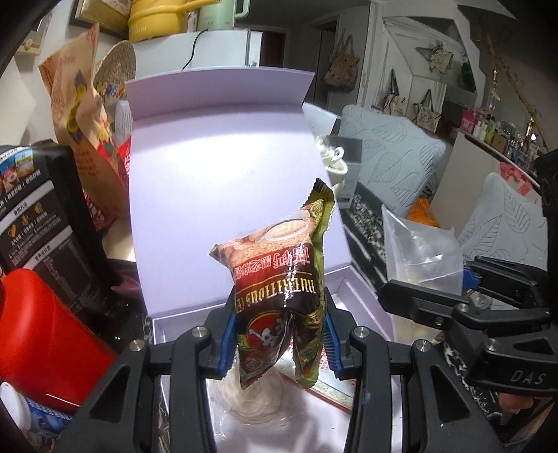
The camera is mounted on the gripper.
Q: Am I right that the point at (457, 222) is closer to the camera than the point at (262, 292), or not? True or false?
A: false
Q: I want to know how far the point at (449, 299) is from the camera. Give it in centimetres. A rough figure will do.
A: 8
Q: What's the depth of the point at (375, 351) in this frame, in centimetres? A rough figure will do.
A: 6
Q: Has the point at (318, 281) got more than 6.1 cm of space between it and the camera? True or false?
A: true
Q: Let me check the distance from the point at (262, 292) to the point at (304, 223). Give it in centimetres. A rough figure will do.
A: 4
